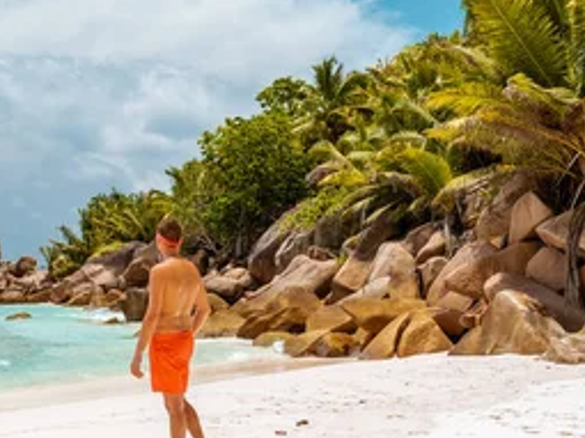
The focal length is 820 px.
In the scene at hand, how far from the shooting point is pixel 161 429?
292 inches

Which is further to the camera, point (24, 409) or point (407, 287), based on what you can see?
point (407, 287)

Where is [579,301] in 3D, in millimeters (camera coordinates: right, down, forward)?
(5401, 1573, 15571)

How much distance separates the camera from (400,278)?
66.4ft

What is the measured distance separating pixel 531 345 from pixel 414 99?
52.2ft

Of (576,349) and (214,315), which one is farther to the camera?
(214,315)

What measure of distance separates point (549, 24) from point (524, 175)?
3.23 meters

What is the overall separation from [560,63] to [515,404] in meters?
10.6

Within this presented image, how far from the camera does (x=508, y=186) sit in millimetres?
18434

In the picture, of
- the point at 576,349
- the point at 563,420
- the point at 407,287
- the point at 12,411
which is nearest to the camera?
the point at 563,420

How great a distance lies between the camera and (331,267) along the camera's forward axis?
2439 cm

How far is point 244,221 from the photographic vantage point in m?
39.0

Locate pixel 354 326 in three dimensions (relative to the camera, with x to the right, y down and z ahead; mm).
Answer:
(1298, 2279, 17155)

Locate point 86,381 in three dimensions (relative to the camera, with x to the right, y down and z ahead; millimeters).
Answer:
(-3580, 2826, 13901)

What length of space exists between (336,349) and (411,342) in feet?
5.92

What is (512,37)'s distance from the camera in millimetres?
16691

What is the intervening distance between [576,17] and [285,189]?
71.5 ft

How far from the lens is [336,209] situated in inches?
1085

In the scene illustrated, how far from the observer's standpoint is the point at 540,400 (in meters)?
8.08

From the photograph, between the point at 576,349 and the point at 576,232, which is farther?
the point at 576,232

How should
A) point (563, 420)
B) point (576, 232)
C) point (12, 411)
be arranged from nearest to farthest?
point (563, 420) < point (12, 411) < point (576, 232)

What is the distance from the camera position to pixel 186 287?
5233 millimetres

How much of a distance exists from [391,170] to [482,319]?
11.3m
